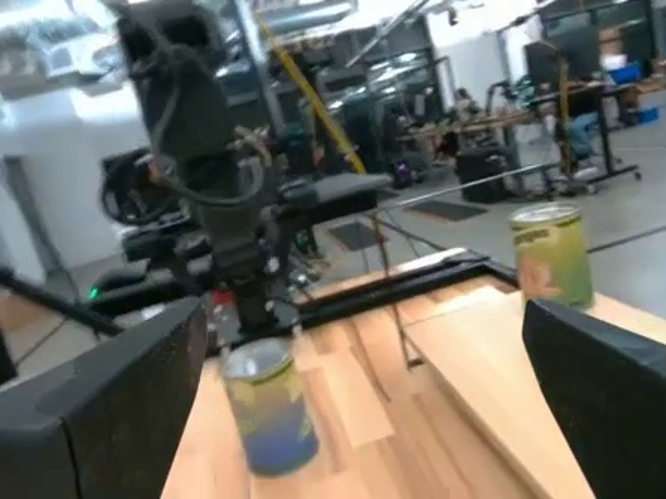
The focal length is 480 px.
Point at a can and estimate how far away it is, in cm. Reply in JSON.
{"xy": [554, 269], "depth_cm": 46.0}
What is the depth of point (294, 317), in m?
0.71
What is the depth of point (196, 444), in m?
0.49
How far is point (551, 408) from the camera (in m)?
0.10
